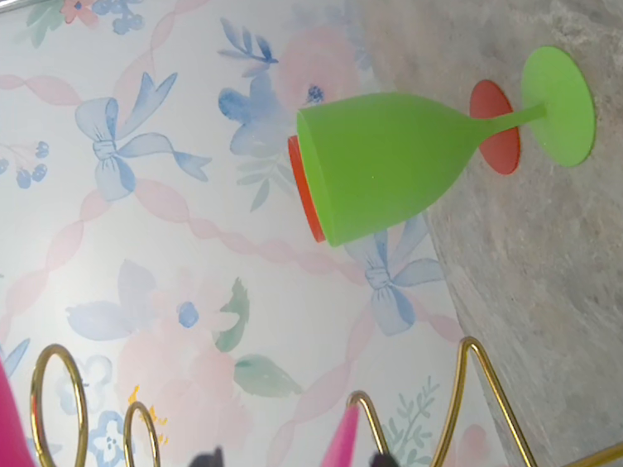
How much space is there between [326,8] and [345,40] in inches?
2.09

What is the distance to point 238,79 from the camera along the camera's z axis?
0.761 meters

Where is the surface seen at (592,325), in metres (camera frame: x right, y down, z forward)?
(0.195, 0.057, 0.404)

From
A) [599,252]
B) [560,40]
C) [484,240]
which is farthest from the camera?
[484,240]

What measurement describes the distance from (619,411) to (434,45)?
312 millimetres

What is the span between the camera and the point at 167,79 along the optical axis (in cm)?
76.0

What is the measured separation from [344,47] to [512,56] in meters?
0.413

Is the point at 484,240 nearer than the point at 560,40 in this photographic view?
No

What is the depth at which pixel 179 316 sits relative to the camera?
72.8cm

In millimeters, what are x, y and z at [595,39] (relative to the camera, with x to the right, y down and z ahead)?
(155, -101, 300)

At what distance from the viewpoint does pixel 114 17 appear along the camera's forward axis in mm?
767

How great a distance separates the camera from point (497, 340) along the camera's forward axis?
597 mm

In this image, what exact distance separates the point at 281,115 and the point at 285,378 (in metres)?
0.322

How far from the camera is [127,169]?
2.449 ft

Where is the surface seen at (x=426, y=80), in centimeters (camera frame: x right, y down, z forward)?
(11.7, -14.9, 56.0)

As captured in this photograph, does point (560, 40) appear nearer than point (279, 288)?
Yes

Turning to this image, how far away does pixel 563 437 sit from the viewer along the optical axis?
519 millimetres

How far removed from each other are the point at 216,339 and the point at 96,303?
6.40 inches

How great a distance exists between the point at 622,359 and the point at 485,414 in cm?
35.4

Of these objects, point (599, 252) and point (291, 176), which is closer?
point (599, 252)

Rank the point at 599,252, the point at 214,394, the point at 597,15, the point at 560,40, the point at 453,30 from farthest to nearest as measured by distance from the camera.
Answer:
the point at 214,394 → the point at 453,30 → the point at 599,252 → the point at 560,40 → the point at 597,15

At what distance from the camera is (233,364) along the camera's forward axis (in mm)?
723

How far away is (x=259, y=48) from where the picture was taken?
0.765m
